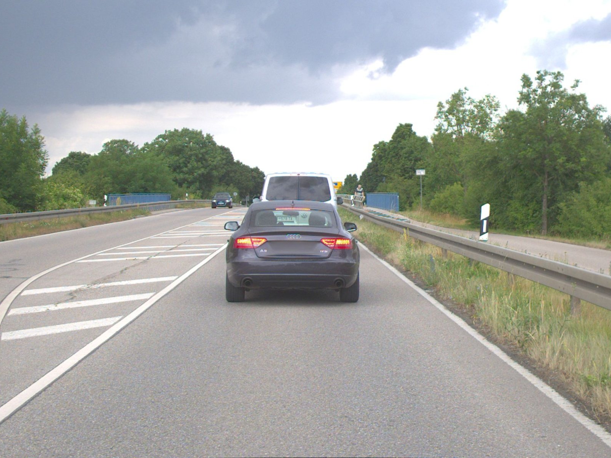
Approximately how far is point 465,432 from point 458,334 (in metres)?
5.62

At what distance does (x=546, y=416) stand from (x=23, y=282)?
532 inches

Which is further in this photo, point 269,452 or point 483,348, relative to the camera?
point 483,348

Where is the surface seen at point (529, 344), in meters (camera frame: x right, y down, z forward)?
(2.11, 1.08, 12.30)

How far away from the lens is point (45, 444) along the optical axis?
310 inches

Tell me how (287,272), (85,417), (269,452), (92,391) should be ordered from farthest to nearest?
1. (287,272)
2. (92,391)
3. (85,417)
4. (269,452)

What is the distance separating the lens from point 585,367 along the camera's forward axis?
1030cm

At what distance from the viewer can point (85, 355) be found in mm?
11970

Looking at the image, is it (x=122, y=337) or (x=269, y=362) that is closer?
(x=269, y=362)

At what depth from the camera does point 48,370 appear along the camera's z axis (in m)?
11.1

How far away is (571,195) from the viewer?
46.8 meters

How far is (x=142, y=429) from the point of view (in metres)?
8.38

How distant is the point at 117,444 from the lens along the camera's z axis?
7.90 m

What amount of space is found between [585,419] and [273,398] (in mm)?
2275

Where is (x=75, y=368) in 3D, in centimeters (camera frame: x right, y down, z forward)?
(-197, 118, 1122)

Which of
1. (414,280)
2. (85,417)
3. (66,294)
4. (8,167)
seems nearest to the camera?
(85,417)

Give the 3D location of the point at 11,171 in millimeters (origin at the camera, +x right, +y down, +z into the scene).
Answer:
(-13761, -2665, 61234)

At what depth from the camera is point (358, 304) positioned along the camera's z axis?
57.5 feet

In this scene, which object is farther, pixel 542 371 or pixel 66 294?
pixel 66 294

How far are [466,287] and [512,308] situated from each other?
4165 millimetres

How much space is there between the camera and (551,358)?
11.3 metres

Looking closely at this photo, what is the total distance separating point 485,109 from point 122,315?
47106 mm

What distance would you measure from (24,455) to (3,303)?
32.6ft
